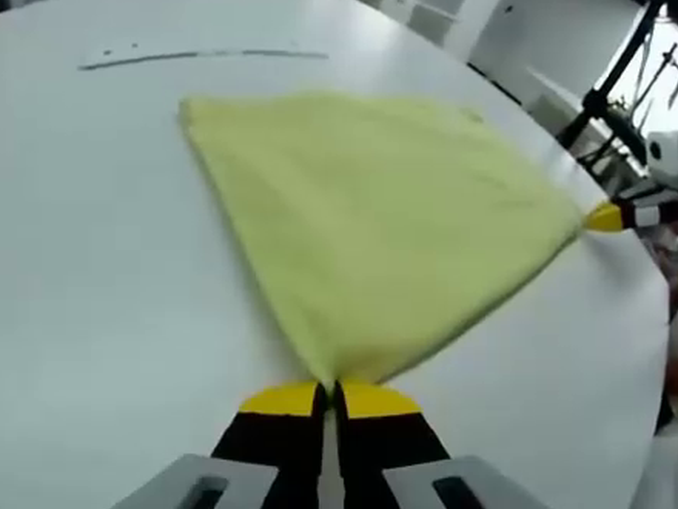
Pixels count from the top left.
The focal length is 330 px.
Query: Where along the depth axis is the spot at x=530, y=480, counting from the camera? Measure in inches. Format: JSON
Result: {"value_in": 4.7}
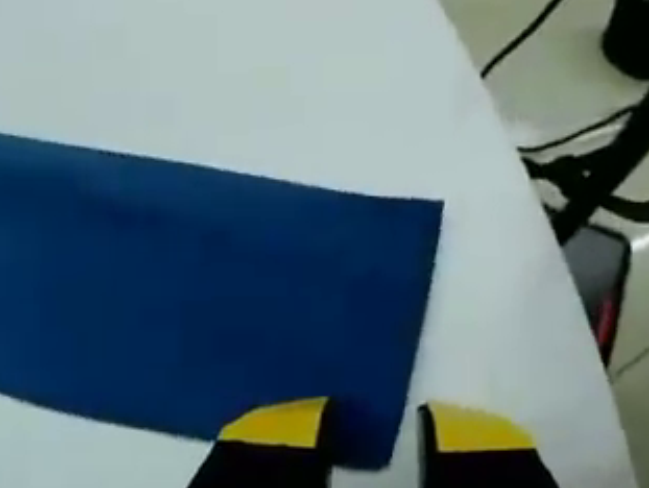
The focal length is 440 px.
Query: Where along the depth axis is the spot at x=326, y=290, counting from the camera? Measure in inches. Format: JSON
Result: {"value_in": 5.5}
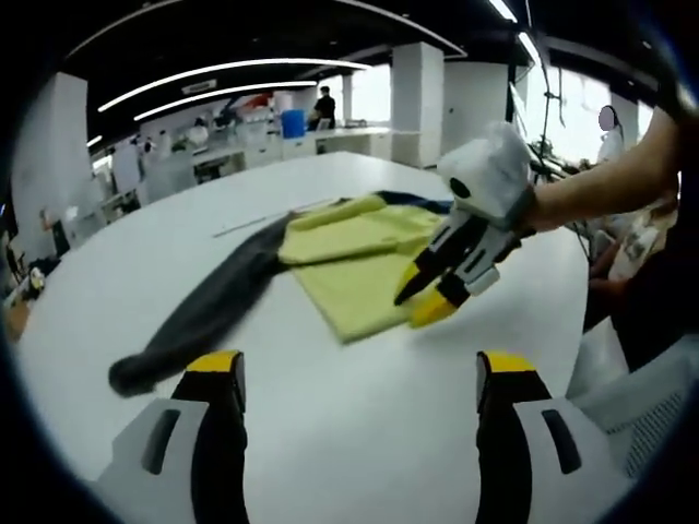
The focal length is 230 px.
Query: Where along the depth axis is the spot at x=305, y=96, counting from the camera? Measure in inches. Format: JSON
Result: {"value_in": 209.5}
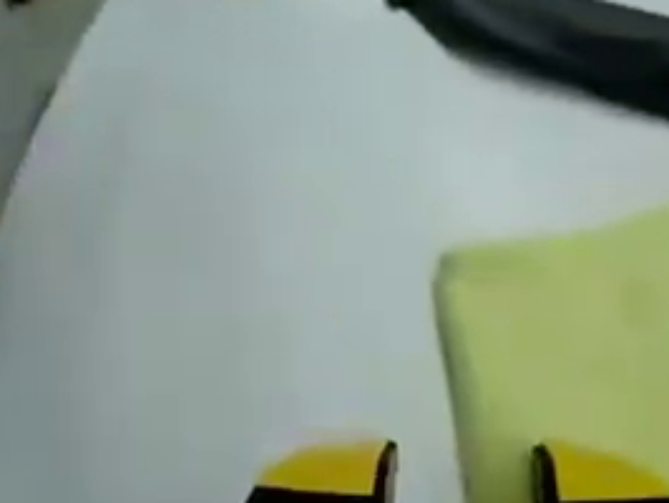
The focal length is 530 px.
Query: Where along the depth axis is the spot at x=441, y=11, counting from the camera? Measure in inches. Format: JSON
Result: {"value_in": 11.2}
